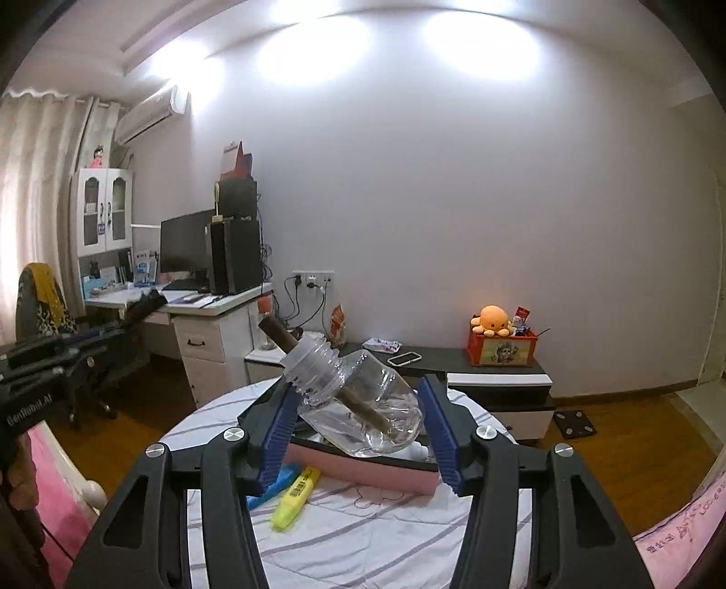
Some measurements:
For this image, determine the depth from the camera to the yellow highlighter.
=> 0.260m, roughly.
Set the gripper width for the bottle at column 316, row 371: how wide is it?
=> Roughly 0.039m.
